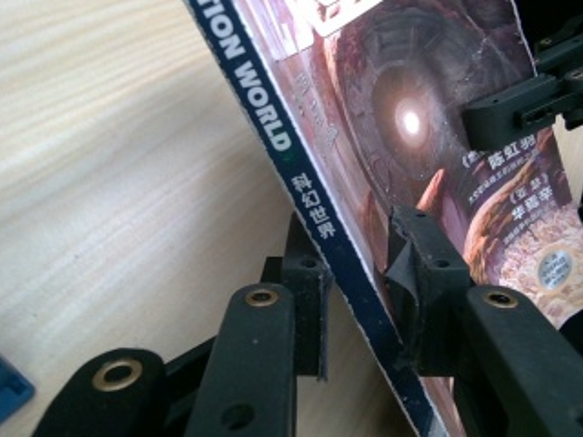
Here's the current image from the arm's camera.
depth of the point at <73, 297> - 17.4 cm
the point at <64, 101> depth - 23.1 cm
the point at <48, 77> → the point at <527, 339> length - 27.1 cm
depth reading for the point at <190, 321> - 18.0 cm
